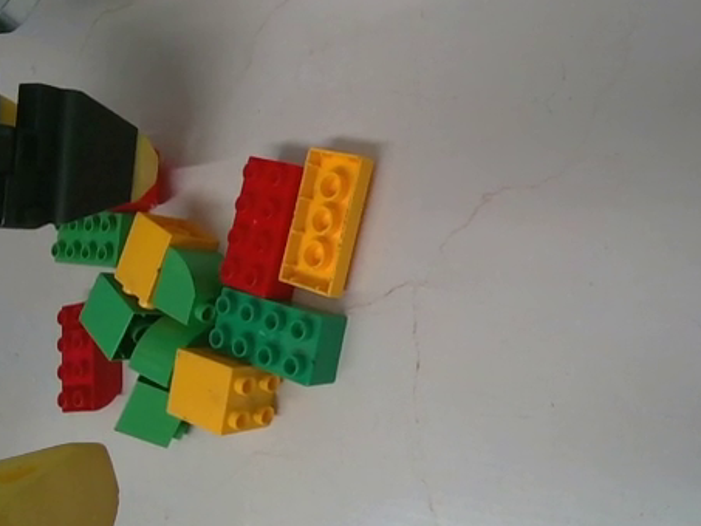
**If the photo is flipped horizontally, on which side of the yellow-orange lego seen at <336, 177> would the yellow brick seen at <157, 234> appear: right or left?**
Right

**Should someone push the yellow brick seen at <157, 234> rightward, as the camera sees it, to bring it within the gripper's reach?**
Yes

